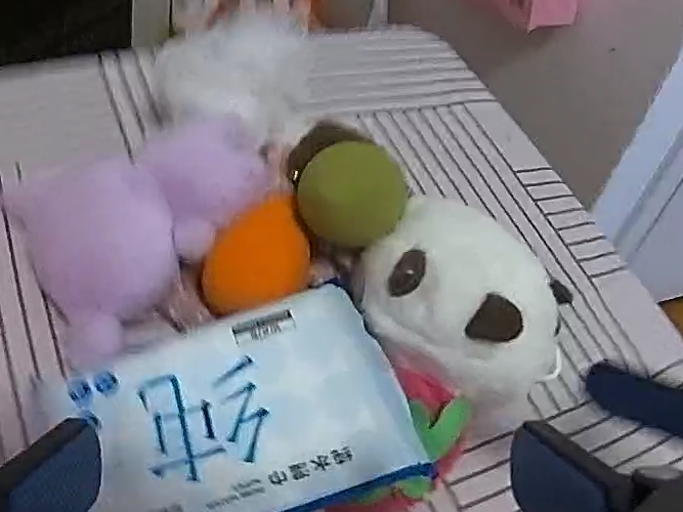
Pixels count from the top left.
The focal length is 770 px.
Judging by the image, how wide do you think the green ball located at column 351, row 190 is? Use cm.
It's about 4.4 centimeters across.
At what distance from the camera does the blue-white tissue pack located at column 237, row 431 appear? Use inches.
Close to 9.9 inches.
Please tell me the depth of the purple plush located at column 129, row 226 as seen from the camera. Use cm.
Close to 29.4 centimeters.
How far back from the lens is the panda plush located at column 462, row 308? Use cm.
Depth: 26.6 centimeters.
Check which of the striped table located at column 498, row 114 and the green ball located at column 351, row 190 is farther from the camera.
The striped table, it's more distant.
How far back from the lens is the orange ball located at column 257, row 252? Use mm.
Approximately 295 millimeters.
